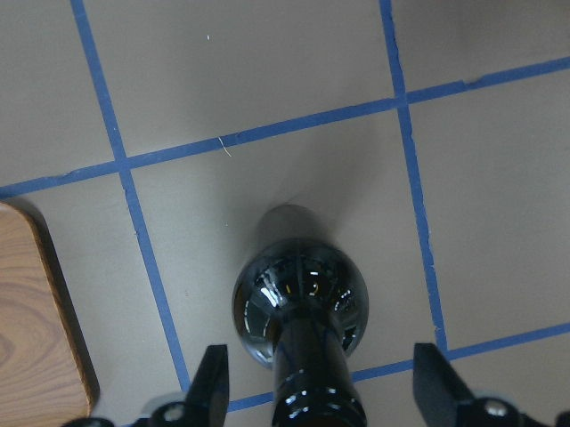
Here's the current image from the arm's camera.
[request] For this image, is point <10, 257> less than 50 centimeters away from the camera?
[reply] Yep
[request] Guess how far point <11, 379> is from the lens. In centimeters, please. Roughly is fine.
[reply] About 37 centimeters
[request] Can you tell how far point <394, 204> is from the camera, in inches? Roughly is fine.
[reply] About 14 inches
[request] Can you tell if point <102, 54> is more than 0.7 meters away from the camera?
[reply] Nope
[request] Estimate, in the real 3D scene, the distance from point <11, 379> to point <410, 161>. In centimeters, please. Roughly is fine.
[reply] About 41 centimeters
